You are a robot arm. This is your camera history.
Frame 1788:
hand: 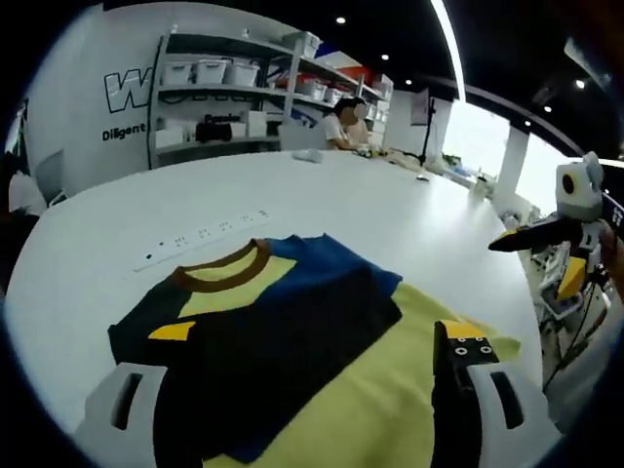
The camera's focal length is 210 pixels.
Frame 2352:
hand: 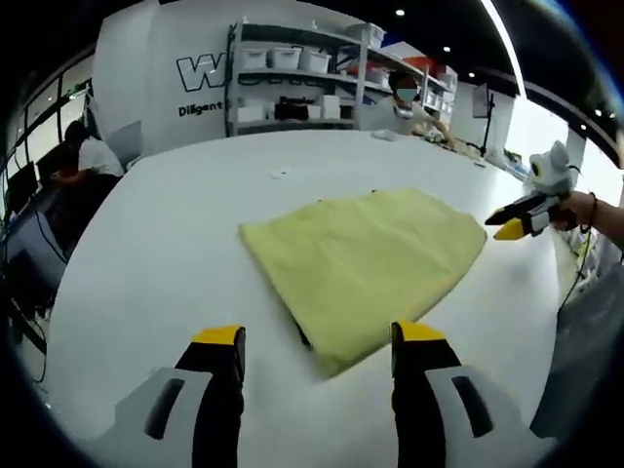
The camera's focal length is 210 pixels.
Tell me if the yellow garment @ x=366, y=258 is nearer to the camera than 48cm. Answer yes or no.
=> yes
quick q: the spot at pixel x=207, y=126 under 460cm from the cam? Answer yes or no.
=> yes
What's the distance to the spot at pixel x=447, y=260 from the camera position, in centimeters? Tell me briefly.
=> Depth: 22.9cm.
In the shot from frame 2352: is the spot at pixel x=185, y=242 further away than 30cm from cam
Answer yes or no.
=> no
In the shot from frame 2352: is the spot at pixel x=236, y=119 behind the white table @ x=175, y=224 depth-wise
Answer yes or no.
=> yes
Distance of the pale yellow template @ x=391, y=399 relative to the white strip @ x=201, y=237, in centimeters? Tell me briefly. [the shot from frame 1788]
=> About 32.7cm, straight-line.
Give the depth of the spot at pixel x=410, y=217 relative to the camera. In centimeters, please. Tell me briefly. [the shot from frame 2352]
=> Depth: 30.4cm.
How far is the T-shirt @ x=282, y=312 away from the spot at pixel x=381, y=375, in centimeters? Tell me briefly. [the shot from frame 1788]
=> Approximately 11.7cm.
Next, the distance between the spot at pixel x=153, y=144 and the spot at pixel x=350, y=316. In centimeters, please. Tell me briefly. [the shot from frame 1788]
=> Estimated: 187.4cm.
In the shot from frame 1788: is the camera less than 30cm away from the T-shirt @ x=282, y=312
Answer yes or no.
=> yes
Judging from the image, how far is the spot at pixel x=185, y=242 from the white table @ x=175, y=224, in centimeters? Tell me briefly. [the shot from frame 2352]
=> Around 5.5cm, point to point.
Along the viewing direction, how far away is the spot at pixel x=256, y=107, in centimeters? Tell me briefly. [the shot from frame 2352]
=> Somewhere near 167.1cm.
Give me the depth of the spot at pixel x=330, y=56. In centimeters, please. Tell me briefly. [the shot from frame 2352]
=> 165.8cm or so.
